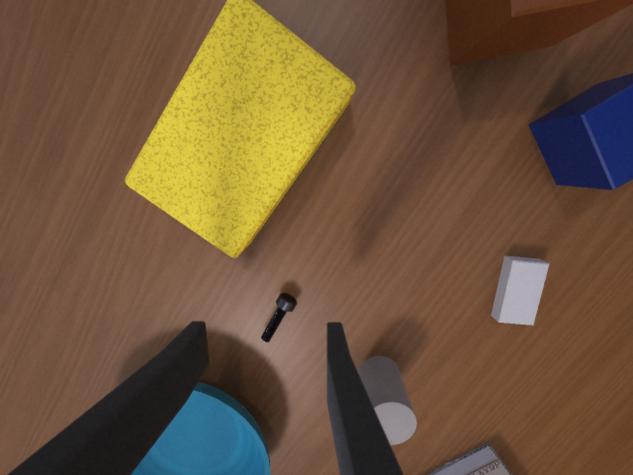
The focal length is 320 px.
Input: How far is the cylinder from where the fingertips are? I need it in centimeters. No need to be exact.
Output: 7
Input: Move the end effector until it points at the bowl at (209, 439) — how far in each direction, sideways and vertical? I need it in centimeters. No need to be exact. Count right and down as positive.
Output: -5, +10
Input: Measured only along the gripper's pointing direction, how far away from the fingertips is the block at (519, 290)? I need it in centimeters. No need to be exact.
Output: 4
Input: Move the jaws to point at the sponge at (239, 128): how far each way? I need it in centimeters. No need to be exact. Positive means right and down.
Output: -1, -9
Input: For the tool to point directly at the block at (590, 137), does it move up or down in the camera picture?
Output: up
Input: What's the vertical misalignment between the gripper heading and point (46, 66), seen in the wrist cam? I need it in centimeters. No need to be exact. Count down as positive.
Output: -13
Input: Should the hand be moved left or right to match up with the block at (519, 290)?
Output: right
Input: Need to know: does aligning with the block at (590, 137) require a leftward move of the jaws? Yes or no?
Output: no
